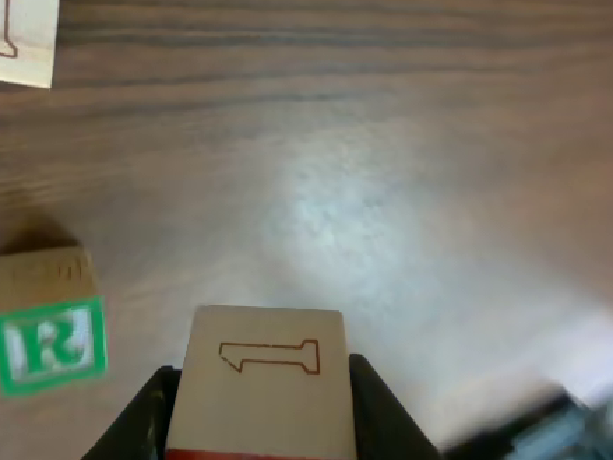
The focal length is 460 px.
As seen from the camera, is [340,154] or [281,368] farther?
[340,154]

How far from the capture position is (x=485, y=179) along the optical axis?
24.8cm

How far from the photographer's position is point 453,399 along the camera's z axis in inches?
13.94

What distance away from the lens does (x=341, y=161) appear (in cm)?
19.0

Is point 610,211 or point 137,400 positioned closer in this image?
point 137,400

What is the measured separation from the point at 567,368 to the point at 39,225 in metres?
0.475

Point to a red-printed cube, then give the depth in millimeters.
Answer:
(253, 397), 79 millimeters

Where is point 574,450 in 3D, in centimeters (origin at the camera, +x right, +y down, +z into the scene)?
(24.5, 20.4, 44.9)

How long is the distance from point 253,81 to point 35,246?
0.297 feet

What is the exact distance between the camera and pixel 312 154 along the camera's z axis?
180mm

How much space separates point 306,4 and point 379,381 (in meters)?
0.122

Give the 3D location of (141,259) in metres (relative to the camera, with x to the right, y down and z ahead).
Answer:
(-0.060, 0.011, 0.160)

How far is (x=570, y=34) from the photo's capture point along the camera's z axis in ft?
0.759

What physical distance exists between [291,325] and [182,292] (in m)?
0.095

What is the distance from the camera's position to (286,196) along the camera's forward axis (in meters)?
0.183

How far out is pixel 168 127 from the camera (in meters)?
0.144

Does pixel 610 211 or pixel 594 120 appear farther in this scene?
pixel 610 211

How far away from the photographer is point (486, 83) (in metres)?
0.216
